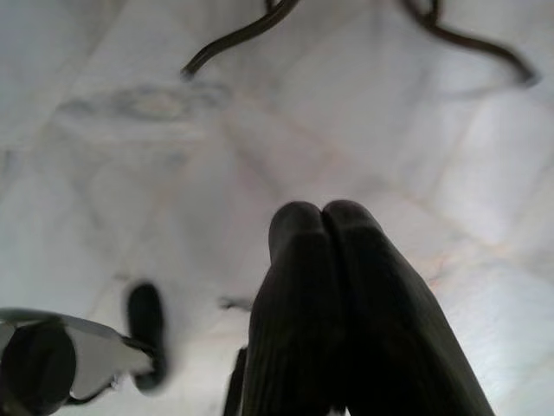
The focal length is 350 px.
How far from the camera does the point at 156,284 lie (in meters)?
0.67

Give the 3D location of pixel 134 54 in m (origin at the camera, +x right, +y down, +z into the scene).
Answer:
(-0.321, -0.339, 0.780)

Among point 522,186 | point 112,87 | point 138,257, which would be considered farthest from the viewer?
point 112,87

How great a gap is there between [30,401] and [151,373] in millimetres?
360

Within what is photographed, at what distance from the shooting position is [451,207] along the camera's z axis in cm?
61.4

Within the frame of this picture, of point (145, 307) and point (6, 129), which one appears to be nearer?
point (145, 307)

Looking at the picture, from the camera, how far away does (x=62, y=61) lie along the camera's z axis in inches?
33.06

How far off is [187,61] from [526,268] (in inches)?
29.07

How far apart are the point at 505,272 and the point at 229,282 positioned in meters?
0.48

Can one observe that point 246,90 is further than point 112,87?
No

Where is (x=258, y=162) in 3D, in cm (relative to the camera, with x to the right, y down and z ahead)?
(-3.6, -8.1, 65.4)

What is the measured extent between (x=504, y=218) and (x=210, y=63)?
614mm

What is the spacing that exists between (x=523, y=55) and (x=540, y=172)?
0.686ft

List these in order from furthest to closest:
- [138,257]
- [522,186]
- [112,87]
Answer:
1. [112,87]
2. [138,257]
3. [522,186]

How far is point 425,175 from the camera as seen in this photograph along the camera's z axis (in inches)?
24.54

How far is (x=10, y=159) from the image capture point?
81.2 centimetres

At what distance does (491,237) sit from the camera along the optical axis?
603mm

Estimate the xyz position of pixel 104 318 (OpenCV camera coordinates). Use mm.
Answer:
(-338, 218, 680)

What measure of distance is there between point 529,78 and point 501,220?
0.25m

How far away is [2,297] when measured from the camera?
73.8 cm

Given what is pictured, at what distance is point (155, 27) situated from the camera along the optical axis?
0.78m

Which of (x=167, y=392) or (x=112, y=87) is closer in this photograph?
(x=167, y=392)

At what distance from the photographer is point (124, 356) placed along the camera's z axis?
496mm
